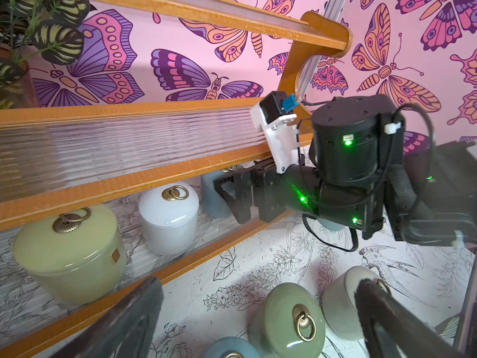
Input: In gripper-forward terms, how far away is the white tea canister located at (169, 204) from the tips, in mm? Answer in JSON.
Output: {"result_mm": 151}
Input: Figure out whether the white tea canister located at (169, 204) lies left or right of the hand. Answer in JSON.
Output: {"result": "left"}
